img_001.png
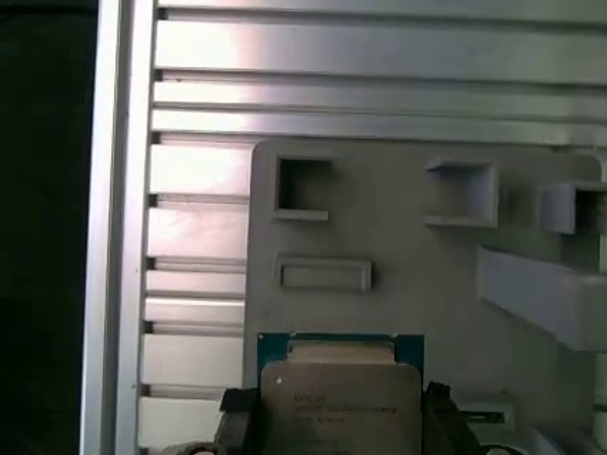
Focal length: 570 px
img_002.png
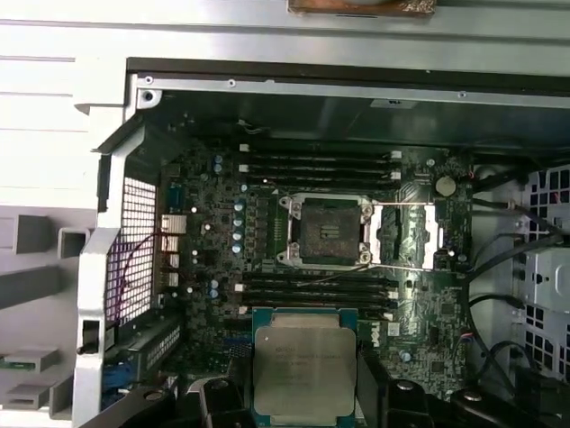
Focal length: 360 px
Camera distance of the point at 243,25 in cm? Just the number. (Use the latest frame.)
38.9
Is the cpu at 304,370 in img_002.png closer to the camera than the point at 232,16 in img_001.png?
yes
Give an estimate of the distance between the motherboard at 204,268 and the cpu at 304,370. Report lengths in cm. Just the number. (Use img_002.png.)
22.6
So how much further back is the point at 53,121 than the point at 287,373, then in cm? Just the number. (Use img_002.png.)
23.5
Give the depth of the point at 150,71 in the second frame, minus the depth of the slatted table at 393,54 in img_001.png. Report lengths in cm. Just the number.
-14.0
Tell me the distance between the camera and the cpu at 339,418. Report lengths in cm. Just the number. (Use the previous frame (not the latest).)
15.3
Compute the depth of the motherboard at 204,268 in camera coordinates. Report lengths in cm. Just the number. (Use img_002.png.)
35.6
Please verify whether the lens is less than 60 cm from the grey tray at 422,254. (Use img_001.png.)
yes
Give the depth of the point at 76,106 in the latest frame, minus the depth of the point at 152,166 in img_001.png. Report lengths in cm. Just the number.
-13.8
